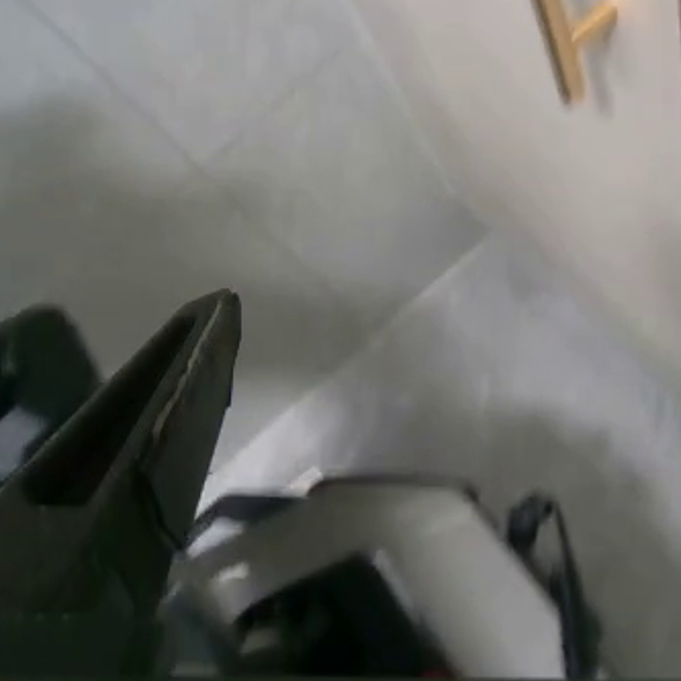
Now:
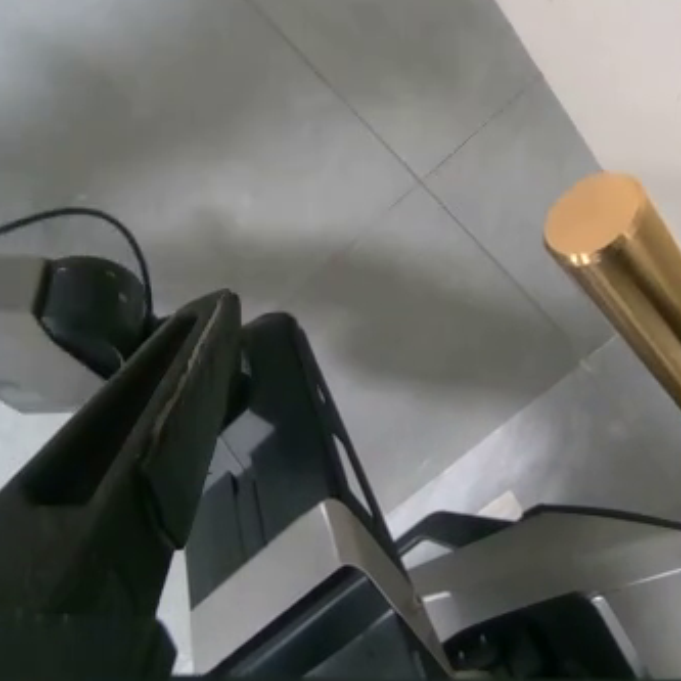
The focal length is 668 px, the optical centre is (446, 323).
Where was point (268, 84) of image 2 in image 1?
[30, 65]
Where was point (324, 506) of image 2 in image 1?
hidden
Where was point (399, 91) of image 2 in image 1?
[176, 79]
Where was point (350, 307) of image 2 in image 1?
[132, 294]
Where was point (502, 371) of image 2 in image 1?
[293, 350]
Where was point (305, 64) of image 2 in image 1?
[72, 47]
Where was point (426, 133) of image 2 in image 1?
[205, 122]
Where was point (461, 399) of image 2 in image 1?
[253, 380]
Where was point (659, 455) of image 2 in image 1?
[440, 417]
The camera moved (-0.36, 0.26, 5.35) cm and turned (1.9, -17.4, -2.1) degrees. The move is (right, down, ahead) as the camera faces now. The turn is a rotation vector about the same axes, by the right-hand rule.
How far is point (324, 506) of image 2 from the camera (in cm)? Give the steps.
Same point in image 1: hidden, so can't triangulate
Depth by eye ≈ 43.5 cm
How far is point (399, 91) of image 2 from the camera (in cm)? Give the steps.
Same point in image 1: (176, 79)
Lens distortion: small
With the camera's turn undone = (176, 79) rotated by (-1.9, 17.4, 2.1) degrees = (402, 114)
Shift in y = 114 - 91 = 23 px
Pixels from centre = 114 - 323 = -209 px
Depth = (focal length × move down - pixels from centre × move ahead) / shift = (668 × 0.26 - (-209) × 5.35) / 23 = (173.68 - (-1118.15)) / 23 = 1291.83 / 23 = 56.2 cm
